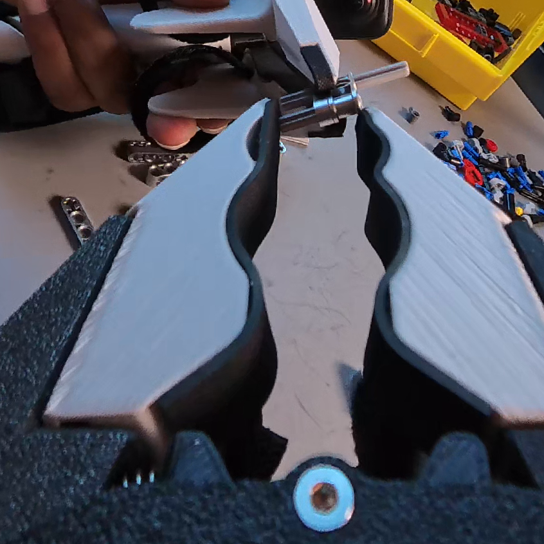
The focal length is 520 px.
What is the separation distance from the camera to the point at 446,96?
41.5 centimetres

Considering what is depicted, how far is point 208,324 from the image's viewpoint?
0.259 ft

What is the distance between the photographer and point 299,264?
0.267 m

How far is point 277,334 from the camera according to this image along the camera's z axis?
0.796 ft

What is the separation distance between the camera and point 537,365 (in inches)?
2.76

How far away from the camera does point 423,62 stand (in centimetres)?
40.0

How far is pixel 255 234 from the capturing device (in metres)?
0.105

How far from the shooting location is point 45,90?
0.212 metres
